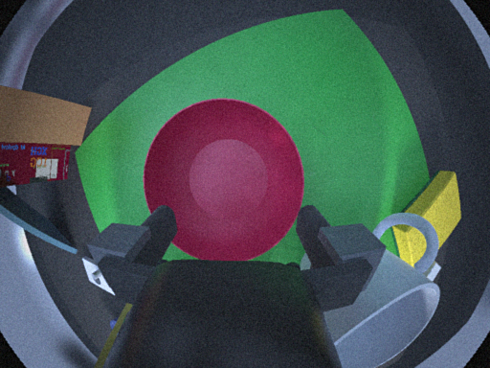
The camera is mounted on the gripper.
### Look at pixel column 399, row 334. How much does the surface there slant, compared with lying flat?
90°.

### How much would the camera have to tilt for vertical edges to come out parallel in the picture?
82°.

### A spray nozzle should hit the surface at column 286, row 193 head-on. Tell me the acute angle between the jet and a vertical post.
58°.

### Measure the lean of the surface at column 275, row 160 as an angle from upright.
46°.

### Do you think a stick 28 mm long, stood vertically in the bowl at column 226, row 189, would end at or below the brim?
Yes.

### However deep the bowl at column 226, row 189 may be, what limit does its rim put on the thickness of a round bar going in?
119 mm.

